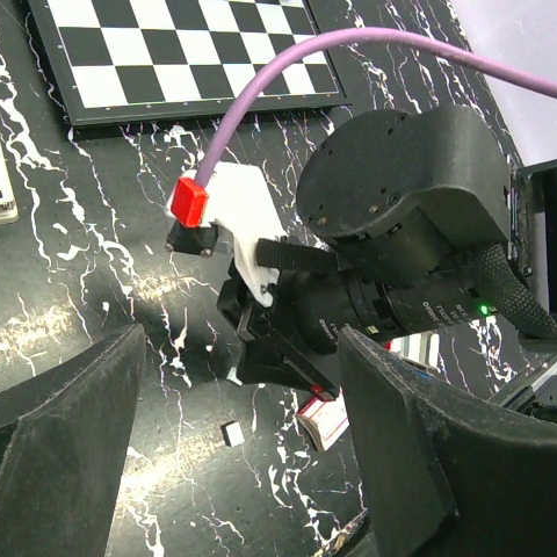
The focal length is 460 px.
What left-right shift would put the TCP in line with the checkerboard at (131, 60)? 96 mm to the left to line up with the checkerboard at (131, 60).
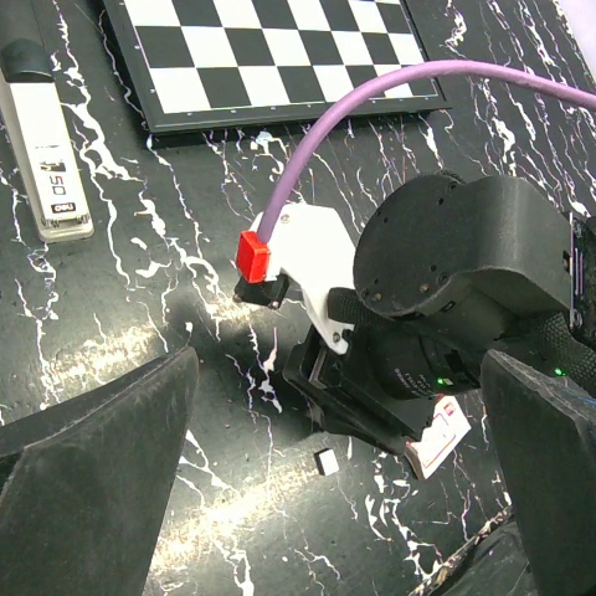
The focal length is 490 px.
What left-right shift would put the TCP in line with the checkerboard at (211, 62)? 104 mm to the left to line up with the checkerboard at (211, 62).
